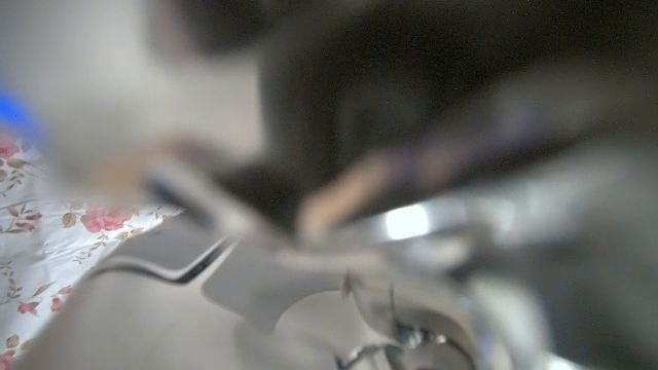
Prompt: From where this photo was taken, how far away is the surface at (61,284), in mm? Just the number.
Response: 479

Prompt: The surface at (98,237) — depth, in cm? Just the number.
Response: 51.0

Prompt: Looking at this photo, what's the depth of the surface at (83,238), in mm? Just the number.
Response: 495

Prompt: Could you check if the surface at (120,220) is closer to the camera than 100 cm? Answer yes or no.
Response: yes

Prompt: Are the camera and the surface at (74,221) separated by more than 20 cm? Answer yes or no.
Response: yes

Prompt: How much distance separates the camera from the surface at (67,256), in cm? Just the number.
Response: 48.2

